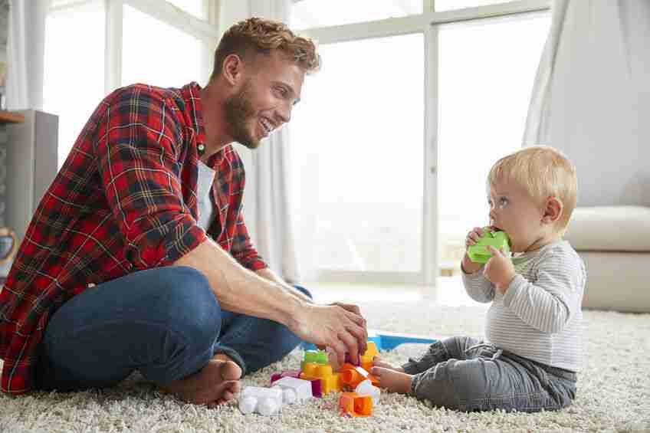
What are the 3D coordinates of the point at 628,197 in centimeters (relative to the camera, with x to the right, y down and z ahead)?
(188, -12, 345)

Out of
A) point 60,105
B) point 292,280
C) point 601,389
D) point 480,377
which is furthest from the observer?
point 292,280

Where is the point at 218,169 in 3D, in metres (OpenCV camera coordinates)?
(-0.26, -0.11, 1.34)

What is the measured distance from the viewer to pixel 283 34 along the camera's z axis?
1.25 metres

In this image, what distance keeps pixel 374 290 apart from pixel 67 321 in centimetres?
282

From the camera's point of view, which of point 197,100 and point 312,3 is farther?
point 312,3

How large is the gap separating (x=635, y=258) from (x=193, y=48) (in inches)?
126

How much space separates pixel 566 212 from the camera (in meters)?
1.08

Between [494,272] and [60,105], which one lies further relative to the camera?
[60,105]

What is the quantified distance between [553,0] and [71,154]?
3449mm

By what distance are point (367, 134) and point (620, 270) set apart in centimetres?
219

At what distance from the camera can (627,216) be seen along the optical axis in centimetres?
253

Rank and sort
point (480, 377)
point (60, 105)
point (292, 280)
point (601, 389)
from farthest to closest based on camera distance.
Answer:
point (292, 280) > point (60, 105) > point (601, 389) > point (480, 377)

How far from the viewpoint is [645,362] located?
144 cm

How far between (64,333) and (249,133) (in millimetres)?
566

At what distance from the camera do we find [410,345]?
1511 mm

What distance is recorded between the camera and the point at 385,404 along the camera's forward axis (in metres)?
1.02

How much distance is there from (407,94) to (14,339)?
3.54 meters

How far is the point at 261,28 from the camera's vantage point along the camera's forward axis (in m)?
1.26

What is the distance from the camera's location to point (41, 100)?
2746 mm

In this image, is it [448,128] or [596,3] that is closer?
[596,3]

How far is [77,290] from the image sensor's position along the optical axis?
3.34 feet

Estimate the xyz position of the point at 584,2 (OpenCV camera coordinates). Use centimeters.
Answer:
(164, -135, 352)
